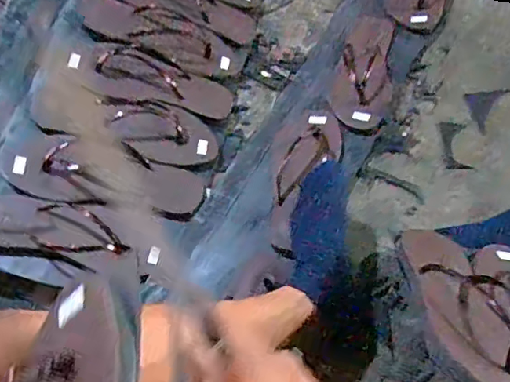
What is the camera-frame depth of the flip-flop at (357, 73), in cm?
81.8
